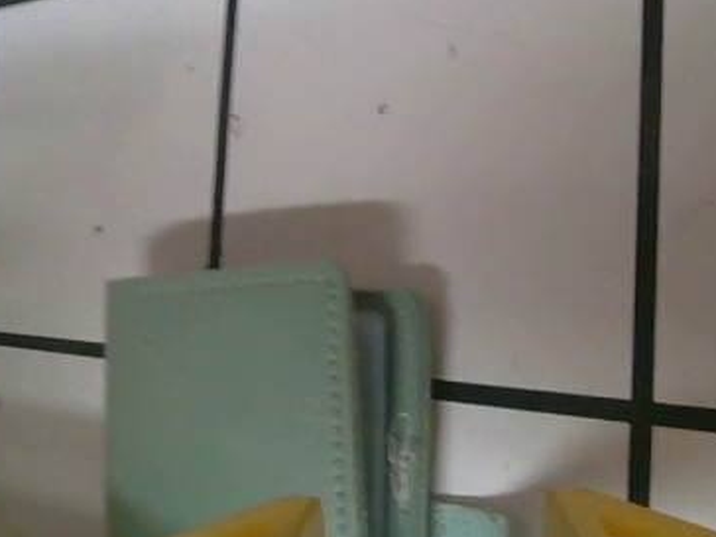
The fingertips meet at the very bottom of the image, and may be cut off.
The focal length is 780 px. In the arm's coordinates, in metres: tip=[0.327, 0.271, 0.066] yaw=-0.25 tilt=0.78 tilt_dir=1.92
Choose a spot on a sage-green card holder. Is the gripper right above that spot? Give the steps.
Sage-green card holder: at (264, 382)
Where the gripper would land: (574, 478)
Gap right in the image ~ -0.055 m
Gap up in the image ~ 0.018 m
Image right, in the arm's axes = (cos(yaw), sin(yaw)) = (cos(-0.25), sin(-0.25)) = (0.969, -0.247)
Image up, in the arm's axes = (-sin(yaw), cos(yaw)) = (0.247, 0.969)
Move = gap right * image right + gap up * image up = -0.055 * (0.969, -0.247) + 0.018 * (0.247, 0.969) = (-0.049, 0.031) m
Goal = tip + move = (0.327, 0.271) + (-0.049, 0.031) = (0.278, 0.302) m
Distance to move = sqrt((-0.049)**2 + 0.031**2) = 0.058 m
Lined up (within 0.02 m)? 0.058 >= 0.02, so no
